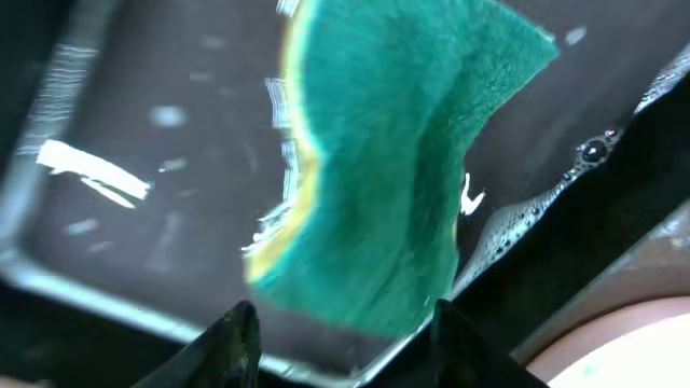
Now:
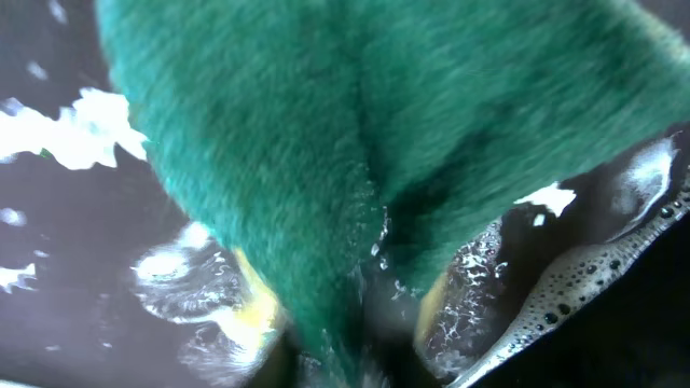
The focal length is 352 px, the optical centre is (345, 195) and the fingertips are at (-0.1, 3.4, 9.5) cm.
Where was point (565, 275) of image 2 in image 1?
[504, 222]
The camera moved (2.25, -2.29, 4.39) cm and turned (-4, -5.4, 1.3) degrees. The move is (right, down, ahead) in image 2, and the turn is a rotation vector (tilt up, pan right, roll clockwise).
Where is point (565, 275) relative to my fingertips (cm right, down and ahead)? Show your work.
Same point in image 1: (504, 222)
Lens distortion: small
With the camera's turn undone = (504, 222) rotated by (4, 5.4, -1.3) degrees = (546, 194)
Disparity in y = 194 − 275 = -81 px
Pixels from centre = 194 − 195 = -1 px
Depth = (focal length × move down − pixels from centre × move ahead) / disparity = (352 × (-2.29) − (-1) × 4.39) / (-81) = (-806.08 − (-4.39)) / (-81) = -801.69 / (-81) = 9.9 cm
Right of the camera = (x − centre x) × depth / focal length = (565 − 345) × 9.9 / 352 = 6.2 cm
Down from the camera = (y − centre y) × depth / focal length = (275 − 195) × 9.9 / 352 = 2.2 cm
From the fingertips = (right, down, depth) − fingertips = (6.2, 2.2, 9.9) − (-0.1, 3.4, 9.5) = (6.3, -1.2, 0.4) cm
Would the fingertips close on that exact spot? no
